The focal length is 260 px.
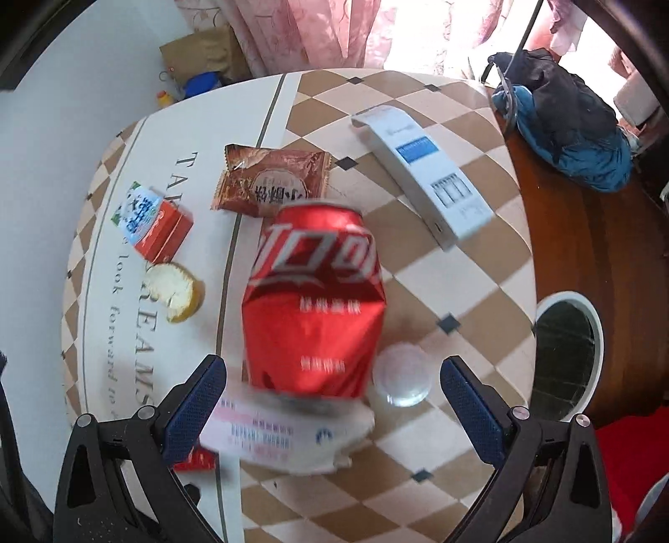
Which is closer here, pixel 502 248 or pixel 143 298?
pixel 502 248

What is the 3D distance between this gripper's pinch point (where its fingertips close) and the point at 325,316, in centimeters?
2.6

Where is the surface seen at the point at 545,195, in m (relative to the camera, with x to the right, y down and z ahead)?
(0.705, -0.296, 0.592)

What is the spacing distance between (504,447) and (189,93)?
115.9 cm

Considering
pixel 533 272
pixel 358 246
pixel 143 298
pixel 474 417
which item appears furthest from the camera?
pixel 143 298

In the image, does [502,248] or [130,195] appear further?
[130,195]

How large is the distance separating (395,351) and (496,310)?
9.3 cm

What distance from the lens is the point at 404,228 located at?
0.20 meters

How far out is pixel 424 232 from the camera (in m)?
0.20

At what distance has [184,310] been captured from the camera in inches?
8.24

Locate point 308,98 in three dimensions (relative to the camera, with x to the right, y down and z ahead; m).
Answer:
(-0.026, -0.219, 0.245)

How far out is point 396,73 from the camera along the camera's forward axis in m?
0.23

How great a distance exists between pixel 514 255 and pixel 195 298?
0.944 feet

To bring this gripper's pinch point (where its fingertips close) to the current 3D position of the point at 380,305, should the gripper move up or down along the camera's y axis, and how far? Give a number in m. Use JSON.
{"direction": "up", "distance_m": 0.025}

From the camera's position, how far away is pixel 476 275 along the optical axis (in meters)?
0.19

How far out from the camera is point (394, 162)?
188 mm

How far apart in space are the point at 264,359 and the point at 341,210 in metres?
0.11

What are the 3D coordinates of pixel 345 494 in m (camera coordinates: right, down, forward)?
(0.013, 0.185, 0.174)

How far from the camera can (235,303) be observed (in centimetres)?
21.6

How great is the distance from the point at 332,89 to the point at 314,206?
0.20 m

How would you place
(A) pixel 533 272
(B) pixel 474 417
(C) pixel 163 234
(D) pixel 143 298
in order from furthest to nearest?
(D) pixel 143 298, (C) pixel 163 234, (A) pixel 533 272, (B) pixel 474 417

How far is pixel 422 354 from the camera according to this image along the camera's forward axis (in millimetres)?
184

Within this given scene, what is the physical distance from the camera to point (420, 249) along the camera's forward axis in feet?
0.65

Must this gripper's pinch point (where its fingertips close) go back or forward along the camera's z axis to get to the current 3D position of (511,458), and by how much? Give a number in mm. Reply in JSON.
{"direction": "back", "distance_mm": 85}

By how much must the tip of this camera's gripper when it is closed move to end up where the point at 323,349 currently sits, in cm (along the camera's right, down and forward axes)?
(-0.5, 0.0, 1.4)

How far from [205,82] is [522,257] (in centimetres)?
106.3

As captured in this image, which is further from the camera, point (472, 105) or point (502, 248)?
point (472, 105)
